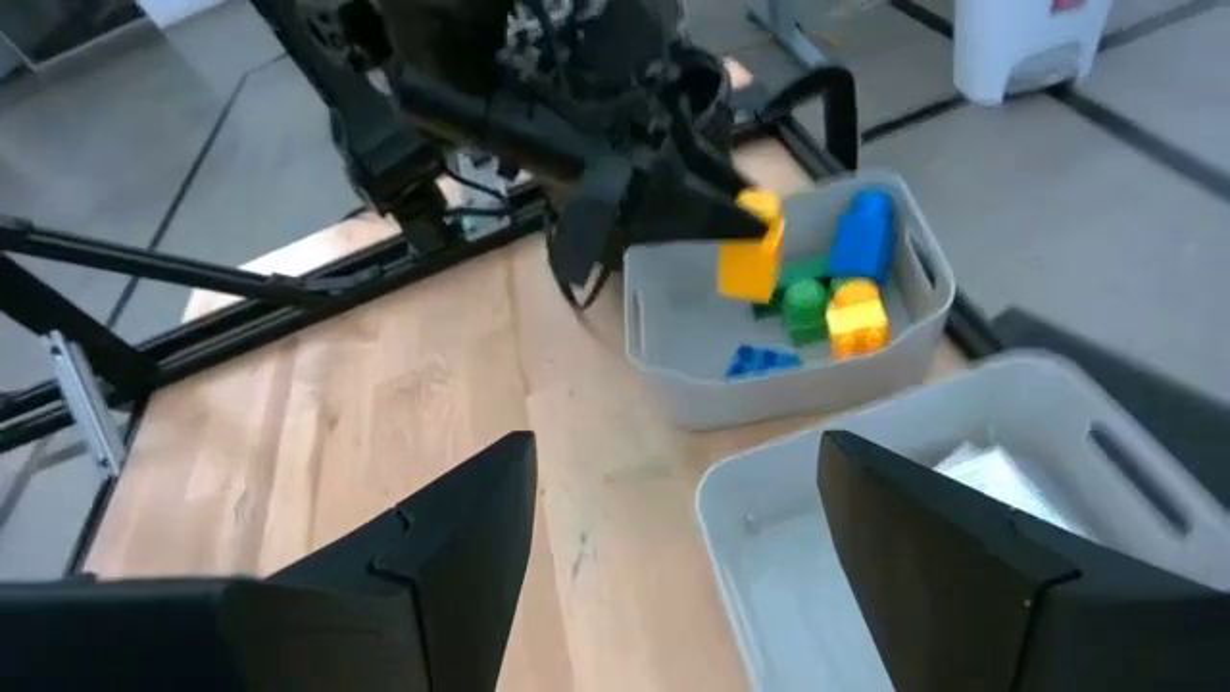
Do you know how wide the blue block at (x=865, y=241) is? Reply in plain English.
1.5 inches, roughly.

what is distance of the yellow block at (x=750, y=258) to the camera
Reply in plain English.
It's 13.7 inches away.

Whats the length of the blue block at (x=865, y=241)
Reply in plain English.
Probably 2.4 inches.

